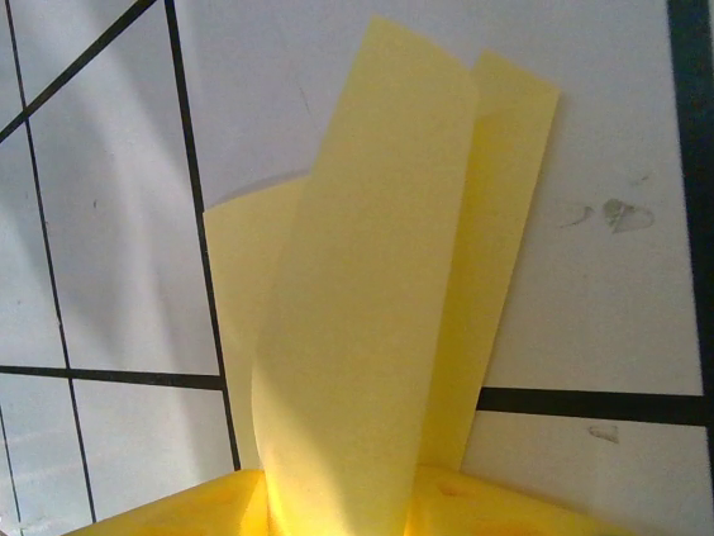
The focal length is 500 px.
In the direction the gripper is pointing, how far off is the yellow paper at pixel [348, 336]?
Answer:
around 0.9 centimetres
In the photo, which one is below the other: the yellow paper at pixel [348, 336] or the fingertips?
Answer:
the fingertips
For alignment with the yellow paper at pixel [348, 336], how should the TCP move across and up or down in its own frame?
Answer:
right: 0.3 centimetres and up: 2.9 centimetres
